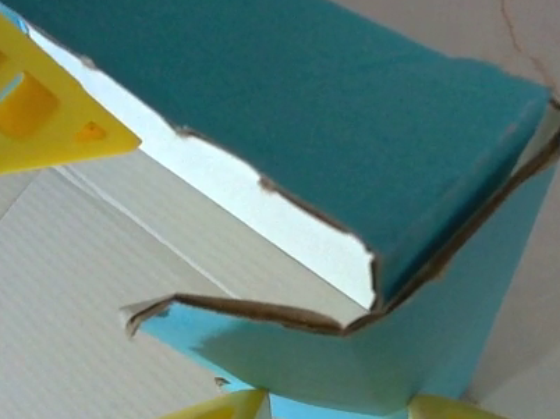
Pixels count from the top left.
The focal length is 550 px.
[request] Is the camera more than 400 millimetres away from point <7, 316>? (Y/N)
[reply] N
[request] Which sits in front relative to the camera, point <10, 43> or point <134, 362>?
[reply] point <10, 43>
[request] How far apart, point to point, are point <49, 184> and point <10, 43>? Measure in millimetres. Number only.
[reply] 167
[request] How much is the distance from point <7, 316> to point <119, 196>? Measure in millimetres. Number only.
[reply] 65
[request] When you look at this picture and think about how far things are from the camera, which would you say is nearer, point <179, 379> or point <49, 184>?
[reply] point <179, 379>
